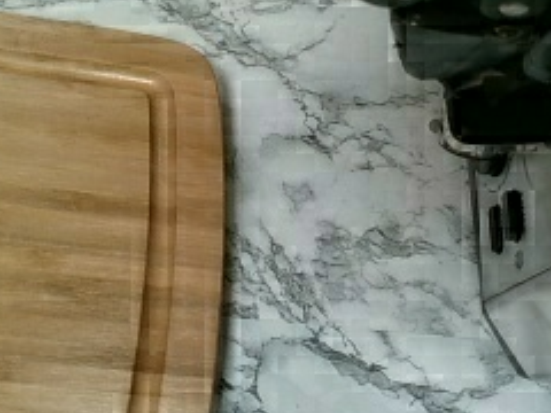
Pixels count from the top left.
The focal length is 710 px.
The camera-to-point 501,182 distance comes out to 0.22 m.
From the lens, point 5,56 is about 0.27 m away.
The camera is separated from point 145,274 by 0.25 m.
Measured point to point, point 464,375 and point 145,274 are 0.12 m apart.
